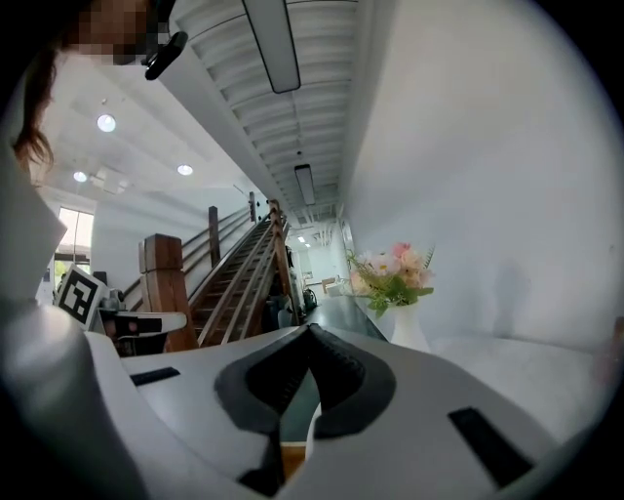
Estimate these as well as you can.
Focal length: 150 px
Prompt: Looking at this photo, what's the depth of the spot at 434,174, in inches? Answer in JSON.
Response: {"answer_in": 18.9}

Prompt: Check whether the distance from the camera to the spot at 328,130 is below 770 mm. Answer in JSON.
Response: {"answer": false}

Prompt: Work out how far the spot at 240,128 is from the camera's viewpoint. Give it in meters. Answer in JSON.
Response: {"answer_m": 1.138}

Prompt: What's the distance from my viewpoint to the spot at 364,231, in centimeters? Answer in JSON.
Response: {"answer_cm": 172.2}

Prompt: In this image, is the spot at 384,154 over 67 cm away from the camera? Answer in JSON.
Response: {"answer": true}

